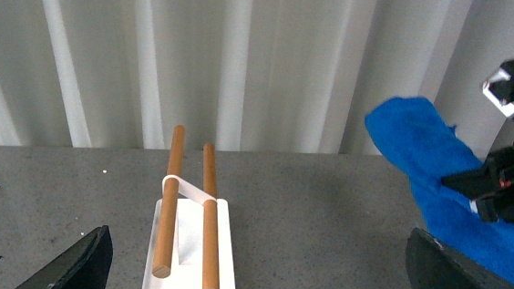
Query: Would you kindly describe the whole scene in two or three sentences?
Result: A dark grey surface stretches in front of a pale, pleated curtain, with a white object holding two brown rods left of centre. On the right, a black gripper holds a rumpled blue cloth. Dark, rounded parts also poke into view at both lower corners.
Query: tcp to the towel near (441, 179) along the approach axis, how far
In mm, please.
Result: 188
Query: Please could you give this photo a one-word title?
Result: Cloth
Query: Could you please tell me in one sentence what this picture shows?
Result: A piece of blue cloth is held up by a black gripper at the right, over a dark grey surface where two brown rods rest on a white object.
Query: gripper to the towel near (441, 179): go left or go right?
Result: right
